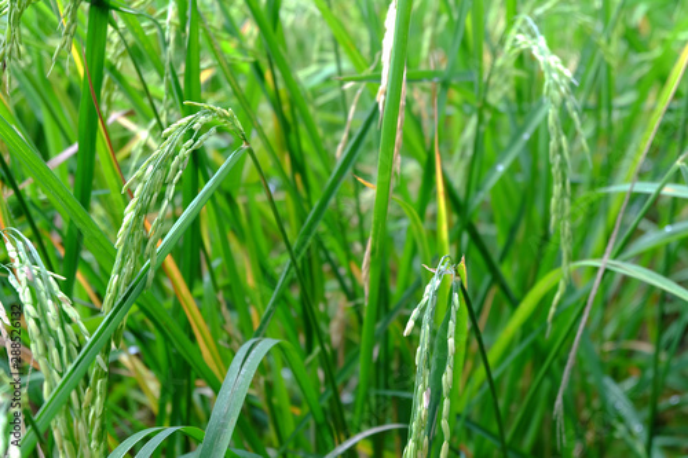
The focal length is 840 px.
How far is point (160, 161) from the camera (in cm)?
42.6
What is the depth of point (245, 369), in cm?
47.9
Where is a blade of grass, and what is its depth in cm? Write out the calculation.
Position in the image: (121, 310)
Edges: (22, 453), (242, 147)
Span in the image = sqrt((242 - 22)^2 + (453 - 147)^2) = 377 px
Actual span: about 18.5 cm
Distance from the camera = focal length * actual span / span in the image = 840 * 18.5 / 377 = 41.2 cm
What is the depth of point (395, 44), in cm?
47.5
